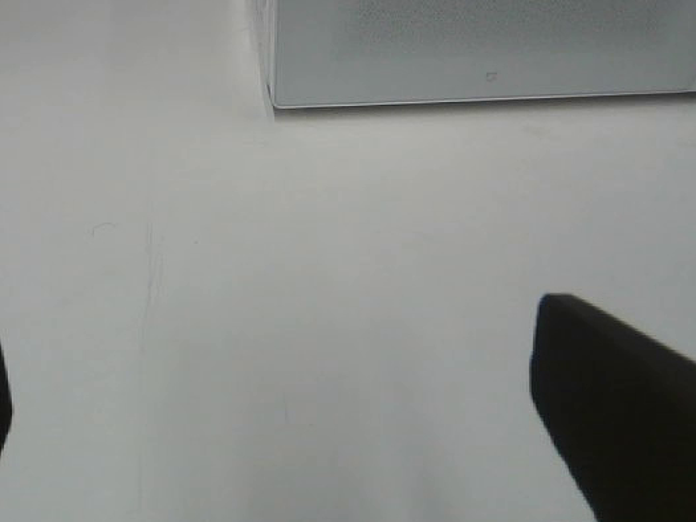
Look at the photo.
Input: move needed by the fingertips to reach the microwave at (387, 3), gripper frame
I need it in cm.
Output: right by 8.9 / up by 3.3 / forward by 38.9
